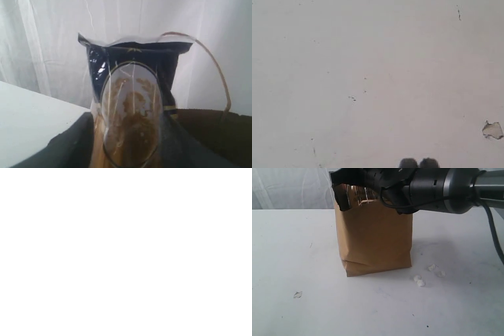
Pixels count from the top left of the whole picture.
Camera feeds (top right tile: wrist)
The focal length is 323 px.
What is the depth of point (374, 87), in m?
0.34
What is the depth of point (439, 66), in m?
0.38
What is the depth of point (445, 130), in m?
0.31
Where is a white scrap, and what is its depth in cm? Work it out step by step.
Location: (492, 130)
Opposite edges: (482, 129), (502, 131)
Span in pixels = √((502 − 482)² + (131 − 129)²) = 20 px
Actual span ≈ 1.9 cm
Depth = focal length × actual span ÷ span in pixels = 323 × 1.9 ÷ 20 = 30.7 cm
